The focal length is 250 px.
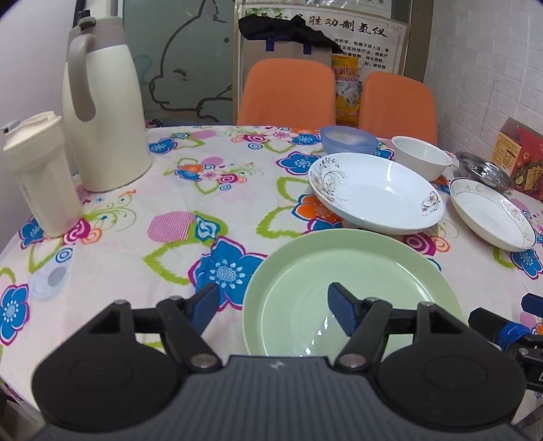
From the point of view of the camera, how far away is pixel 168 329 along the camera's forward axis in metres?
0.072

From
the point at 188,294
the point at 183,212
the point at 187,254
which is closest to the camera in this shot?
the point at 188,294

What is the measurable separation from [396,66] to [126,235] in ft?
4.956

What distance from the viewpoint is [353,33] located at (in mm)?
1018

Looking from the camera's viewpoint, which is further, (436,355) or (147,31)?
(147,31)

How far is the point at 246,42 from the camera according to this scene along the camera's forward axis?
956 millimetres

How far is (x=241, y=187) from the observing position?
12.80 inches

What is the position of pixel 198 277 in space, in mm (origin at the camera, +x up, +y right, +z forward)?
(-44, -70, 206)

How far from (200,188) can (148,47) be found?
146.8 centimetres

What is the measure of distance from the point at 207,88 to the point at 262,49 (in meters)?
0.483

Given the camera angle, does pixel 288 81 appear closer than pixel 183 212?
No

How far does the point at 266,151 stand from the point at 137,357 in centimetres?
39.7

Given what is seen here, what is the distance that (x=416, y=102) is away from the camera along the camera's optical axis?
846 mm

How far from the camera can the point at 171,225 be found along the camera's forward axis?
25.8cm

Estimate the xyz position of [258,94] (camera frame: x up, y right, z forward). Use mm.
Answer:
(489, -80, 852)

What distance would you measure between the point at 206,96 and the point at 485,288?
1.557 m

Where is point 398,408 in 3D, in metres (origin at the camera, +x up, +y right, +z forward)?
(-0.040, 0.026, 0.040)

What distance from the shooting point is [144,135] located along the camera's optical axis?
33.9cm

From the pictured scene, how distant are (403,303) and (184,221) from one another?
0.769 feet

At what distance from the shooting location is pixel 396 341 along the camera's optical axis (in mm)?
159

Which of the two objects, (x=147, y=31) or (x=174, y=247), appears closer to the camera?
(x=174, y=247)

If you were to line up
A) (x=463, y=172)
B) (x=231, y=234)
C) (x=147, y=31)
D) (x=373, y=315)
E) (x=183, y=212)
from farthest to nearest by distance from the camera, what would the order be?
(x=147, y=31) → (x=463, y=172) → (x=183, y=212) → (x=231, y=234) → (x=373, y=315)

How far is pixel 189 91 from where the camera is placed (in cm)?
130.4
